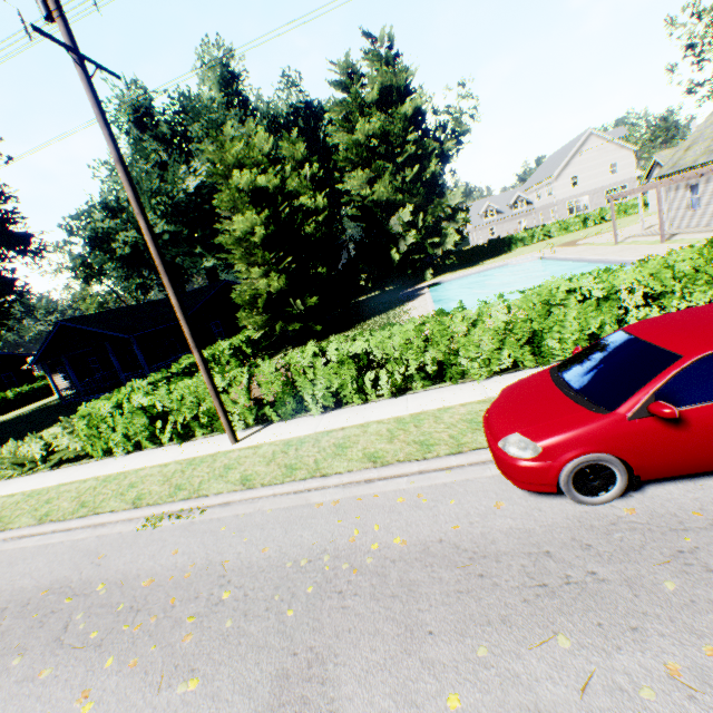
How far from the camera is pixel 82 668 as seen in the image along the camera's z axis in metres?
4.13

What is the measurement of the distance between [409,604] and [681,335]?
4335 millimetres

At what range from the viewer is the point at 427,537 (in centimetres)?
453

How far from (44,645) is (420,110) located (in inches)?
1710

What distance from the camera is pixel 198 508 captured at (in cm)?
683

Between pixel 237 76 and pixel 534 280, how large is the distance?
32195mm

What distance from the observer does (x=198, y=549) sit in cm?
564

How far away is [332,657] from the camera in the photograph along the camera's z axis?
3432mm

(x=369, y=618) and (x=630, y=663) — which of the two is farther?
(x=369, y=618)

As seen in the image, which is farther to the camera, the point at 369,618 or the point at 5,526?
the point at 5,526

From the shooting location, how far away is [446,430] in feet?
22.1

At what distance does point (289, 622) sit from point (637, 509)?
4105 millimetres

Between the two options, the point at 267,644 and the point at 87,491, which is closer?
the point at 267,644

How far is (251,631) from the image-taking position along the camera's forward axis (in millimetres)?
3971

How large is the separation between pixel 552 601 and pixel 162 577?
5167 millimetres

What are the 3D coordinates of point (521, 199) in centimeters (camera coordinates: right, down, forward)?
(2893, -2737, 6234)

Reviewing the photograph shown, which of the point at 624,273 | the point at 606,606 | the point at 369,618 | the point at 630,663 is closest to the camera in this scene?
the point at 630,663

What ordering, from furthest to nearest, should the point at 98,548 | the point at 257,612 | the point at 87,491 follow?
the point at 87,491 → the point at 98,548 → the point at 257,612

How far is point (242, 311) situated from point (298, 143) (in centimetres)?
1990

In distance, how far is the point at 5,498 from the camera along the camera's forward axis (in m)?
10.3

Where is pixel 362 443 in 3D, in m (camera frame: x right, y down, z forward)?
(0.12, 1.76, 7.19)

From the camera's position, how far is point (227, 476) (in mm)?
7555

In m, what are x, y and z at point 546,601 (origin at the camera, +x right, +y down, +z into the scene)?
(1.79, 2.31, 3.36)
